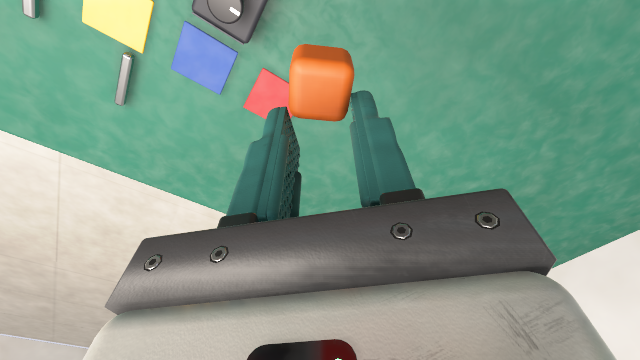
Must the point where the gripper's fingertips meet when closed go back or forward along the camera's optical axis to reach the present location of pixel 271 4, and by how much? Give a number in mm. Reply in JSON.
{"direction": "forward", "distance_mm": 324}

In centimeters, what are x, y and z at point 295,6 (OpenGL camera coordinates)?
(-4.2, 29.7, -47.6)

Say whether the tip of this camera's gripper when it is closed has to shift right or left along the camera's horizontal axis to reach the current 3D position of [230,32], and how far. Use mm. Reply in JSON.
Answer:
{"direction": "left", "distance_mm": 153}

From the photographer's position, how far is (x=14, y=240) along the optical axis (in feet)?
7.09

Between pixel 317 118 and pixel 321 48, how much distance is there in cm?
3.3

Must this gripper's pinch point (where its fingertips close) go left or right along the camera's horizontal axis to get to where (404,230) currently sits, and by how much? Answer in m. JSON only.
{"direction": "right", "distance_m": 0.017}

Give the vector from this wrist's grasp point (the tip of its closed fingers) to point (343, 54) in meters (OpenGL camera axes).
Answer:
(0.009, 0.028, 0.019)

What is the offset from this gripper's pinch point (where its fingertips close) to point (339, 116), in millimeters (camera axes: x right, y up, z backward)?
(8, 0, 13)

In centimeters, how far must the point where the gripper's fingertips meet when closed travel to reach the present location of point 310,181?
59.8

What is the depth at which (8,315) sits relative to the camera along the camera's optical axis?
3.08 metres

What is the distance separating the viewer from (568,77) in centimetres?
56.1

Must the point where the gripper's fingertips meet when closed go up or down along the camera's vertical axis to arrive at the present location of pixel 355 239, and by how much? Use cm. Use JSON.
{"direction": "down", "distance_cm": 4.4}

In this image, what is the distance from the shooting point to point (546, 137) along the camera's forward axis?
0.66 m

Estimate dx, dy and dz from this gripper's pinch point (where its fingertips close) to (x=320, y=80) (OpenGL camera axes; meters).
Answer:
(-0.002, 0.014, 0.026)

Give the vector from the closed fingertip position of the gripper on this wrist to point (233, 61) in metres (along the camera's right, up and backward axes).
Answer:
(-0.167, 0.196, -0.382)

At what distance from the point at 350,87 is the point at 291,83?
0.089 feet

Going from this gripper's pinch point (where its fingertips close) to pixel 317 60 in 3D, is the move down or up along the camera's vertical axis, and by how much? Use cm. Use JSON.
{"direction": "up", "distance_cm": 2.2}

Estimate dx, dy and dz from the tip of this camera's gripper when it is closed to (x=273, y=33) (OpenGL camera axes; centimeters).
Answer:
(-8.6, 23.5, -35.4)

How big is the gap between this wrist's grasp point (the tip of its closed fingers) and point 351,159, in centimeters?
55.3

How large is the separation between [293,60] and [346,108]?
3.3 centimetres
